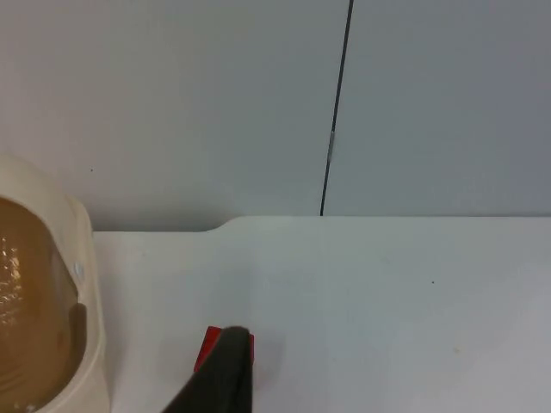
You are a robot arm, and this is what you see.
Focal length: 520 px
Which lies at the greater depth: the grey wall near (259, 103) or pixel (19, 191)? the grey wall near (259, 103)
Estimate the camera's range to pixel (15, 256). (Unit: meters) ~0.393 meters
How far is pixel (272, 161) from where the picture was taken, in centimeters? ~65.2 centimeters
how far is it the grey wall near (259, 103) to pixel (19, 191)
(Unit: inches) ~10.8 inches
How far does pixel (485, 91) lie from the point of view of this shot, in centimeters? ~59.1 centimeters
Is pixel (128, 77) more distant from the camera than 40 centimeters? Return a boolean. true
